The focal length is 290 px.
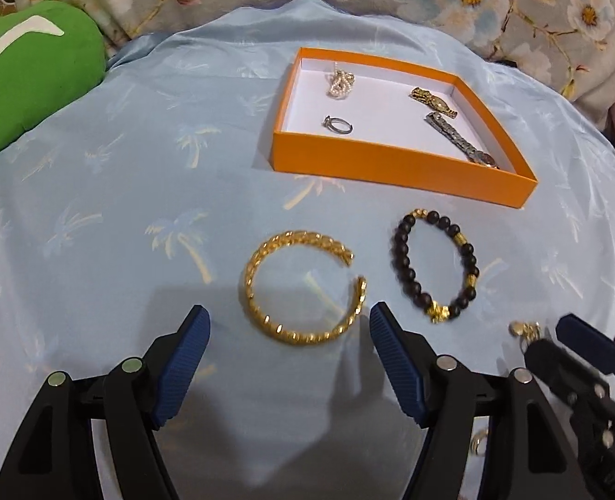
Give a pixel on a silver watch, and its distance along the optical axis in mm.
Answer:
(460, 139), 225 mm

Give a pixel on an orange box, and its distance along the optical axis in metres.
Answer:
(385, 162), 0.170 metres

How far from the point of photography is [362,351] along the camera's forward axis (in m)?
0.12

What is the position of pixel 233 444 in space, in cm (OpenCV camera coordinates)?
(-2.8, 7.8, 9.1)

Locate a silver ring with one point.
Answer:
[337,125]

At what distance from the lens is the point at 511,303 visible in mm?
138

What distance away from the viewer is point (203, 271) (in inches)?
5.39

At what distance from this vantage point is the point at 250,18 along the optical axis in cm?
29.2

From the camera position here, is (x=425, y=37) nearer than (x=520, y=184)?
No

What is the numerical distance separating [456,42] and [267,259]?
1.433 ft

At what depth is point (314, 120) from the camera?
22.6 cm

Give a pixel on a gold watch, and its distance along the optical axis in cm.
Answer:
(431, 102), 26.3 cm

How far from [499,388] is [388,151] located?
0.14m

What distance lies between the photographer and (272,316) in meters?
0.13

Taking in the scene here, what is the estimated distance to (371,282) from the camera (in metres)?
0.14

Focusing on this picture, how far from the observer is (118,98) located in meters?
0.23

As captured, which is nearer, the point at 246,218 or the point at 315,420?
the point at 315,420

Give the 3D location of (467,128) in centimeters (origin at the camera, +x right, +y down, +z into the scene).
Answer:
(17.6, -12.8, 25.3)

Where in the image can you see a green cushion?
(10, 79)

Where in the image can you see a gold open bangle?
(303, 285)

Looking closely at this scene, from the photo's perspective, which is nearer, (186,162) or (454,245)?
(454,245)

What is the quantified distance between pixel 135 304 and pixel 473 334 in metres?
0.17

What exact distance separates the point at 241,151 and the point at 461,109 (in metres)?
0.27
